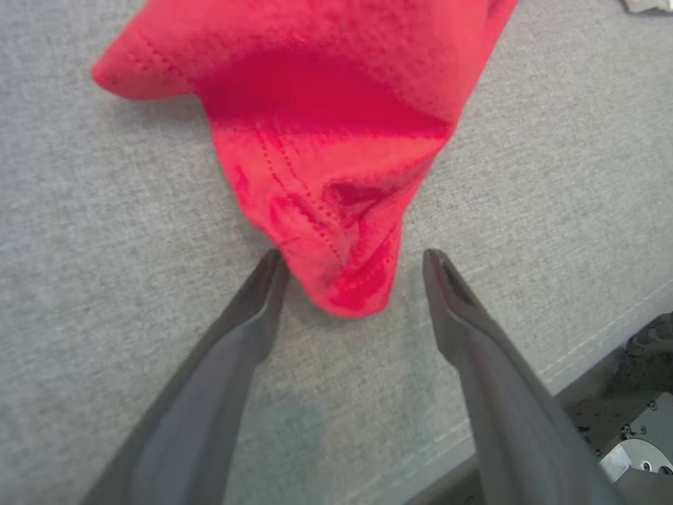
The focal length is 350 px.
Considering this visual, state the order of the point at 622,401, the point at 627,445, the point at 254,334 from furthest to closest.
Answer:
the point at 622,401, the point at 627,445, the point at 254,334

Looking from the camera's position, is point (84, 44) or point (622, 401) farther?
point (622, 401)

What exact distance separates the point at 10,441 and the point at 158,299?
0.146ft

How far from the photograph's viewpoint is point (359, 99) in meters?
0.089

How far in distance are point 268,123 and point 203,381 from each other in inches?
2.62

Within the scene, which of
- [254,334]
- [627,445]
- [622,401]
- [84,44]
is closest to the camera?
[254,334]

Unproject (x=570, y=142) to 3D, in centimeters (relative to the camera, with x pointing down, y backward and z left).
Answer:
(-4.5, -13.5, -9.6)

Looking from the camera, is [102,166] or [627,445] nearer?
[102,166]

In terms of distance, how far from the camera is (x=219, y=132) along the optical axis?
0.096 meters

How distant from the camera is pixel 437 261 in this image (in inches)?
3.79

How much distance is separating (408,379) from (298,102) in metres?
0.086

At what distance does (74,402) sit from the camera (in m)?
0.081

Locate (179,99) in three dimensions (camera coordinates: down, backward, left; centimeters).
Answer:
(-4.6, -10.1, 4.7)

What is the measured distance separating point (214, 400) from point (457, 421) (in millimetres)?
79

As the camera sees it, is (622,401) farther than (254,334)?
Yes

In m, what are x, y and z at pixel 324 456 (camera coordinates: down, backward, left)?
(0.056, -0.096, 0.003)

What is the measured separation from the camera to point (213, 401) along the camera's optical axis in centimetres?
6.4

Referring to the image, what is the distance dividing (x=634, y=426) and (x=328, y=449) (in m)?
0.398

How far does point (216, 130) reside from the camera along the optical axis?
0.096 metres

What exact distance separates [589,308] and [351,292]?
3.87 inches

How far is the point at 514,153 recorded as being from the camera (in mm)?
126

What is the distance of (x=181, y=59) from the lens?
0.254 feet

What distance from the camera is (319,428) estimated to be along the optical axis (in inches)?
3.78
